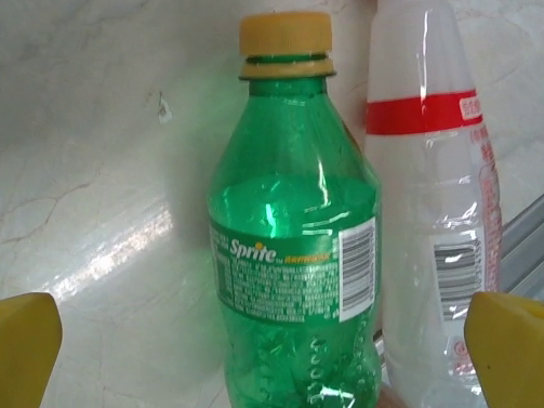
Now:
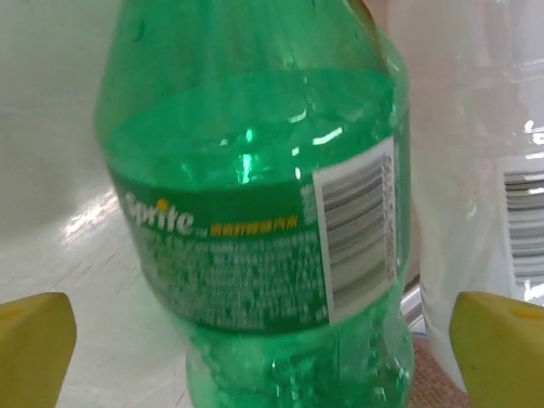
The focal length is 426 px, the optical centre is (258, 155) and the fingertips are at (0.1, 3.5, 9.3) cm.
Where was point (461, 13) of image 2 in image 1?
[407, 152]
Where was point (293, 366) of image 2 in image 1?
[315, 349]
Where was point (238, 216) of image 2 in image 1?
[300, 252]
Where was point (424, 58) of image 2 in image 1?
[388, 175]
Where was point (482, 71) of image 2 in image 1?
[419, 185]
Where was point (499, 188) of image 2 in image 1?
[431, 255]
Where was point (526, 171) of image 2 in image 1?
[446, 244]
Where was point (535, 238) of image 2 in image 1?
[454, 288]
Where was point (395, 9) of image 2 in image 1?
[370, 144]
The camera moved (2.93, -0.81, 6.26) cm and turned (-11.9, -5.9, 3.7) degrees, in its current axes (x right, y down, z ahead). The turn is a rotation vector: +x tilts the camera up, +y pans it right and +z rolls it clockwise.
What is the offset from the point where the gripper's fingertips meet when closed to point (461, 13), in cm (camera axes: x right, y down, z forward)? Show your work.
Match in image 1: (407, 152)
Lens distortion: small
With the camera's turn undone = (407, 152) rotated by (11.9, 5.9, -3.7) degrees = (460, 48)
Shift in y = 48 - 13 = 35 px
Pixels from centre = 48 - 155 = -107 px
Depth = (focal length × move down - pixels from centre × move ahead) / shift = (426 × (-0.81) - (-107) × 6.26) / 35 = (-345.06 - (-669.82)) / 35 = 324.76 / 35 = 9.3 cm
Right of the camera = (x - centre x) × depth / focal length = (461 - 258) × 9.3 / 426 = 4.4 cm
Down from the camera = (y - centre y) × depth / focal length = (13 - 155) × 9.3 / 426 = -3.1 cm
Offset = (right, down, depth) - fingertips = (4.4, -3.1, 9.3) - (0.1, 3.5, 9.3) = (4.3, -6.6, 0.0) cm
Is that point where the fingertips would close? no
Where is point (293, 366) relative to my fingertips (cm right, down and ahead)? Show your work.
Match in image 1: (315, 349)
Lens distortion: small
With the camera's turn undone = (315, 349) rotated by (11.9, 5.9, -3.7) degrees = (364, 248)
Shift in y = 248 - 366 = -118 px
Pixels from centre = 248 - 155 = 93 px
Depth = (focal length × move down - pixels from centre × move ahead) / shift = (426 × (-0.81) - 93 × 6.26) / (-118) = (-345.06 - 582.18) / (-118) = -927.24 / (-118) = 7.9 cm
Right of the camera = (x - centre x) × depth / focal length = (293 - 258) × 7.9 / 426 = 0.6 cm
Down from the camera = (y - centre y) × depth / focal length = (366 - 155) × 7.9 / 426 = 3.9 cm
Offset = (right, down, depth) - fingertips = (0.6, 3.9, 7.9) - (0.1, 3.5, 9.3) = (0.5, 0.4, -1.4) cm
Is that point where the fingertips would close? yes
